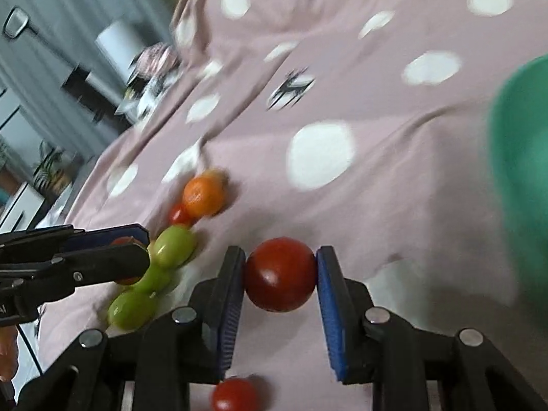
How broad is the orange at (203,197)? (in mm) The orange at (203,197) has a width of 47mm.
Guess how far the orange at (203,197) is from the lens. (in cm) In this image, the depth of the orange at (203,197) is roughly 31.0cm.
